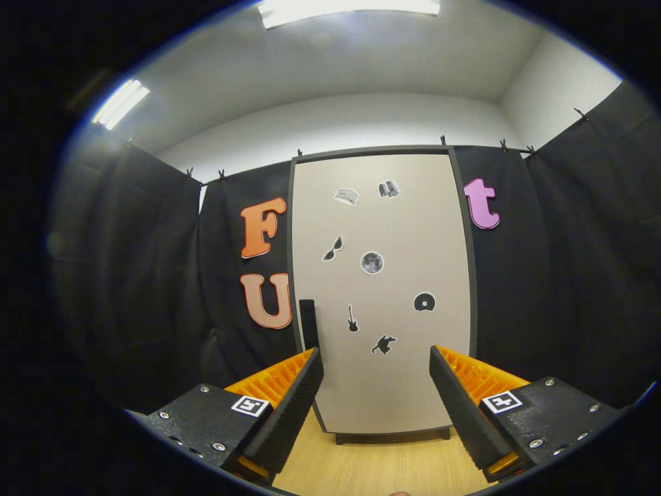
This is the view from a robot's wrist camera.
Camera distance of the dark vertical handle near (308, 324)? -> 43.4 centimetres
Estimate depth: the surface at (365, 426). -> 38.4 centimetres
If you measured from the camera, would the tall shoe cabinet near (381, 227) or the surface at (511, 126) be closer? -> The tall shoe cabinet near (381, 227)
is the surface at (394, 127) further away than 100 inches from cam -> No
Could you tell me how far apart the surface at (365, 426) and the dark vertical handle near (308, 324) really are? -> 34.9 centimetres
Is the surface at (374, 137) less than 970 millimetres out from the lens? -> No
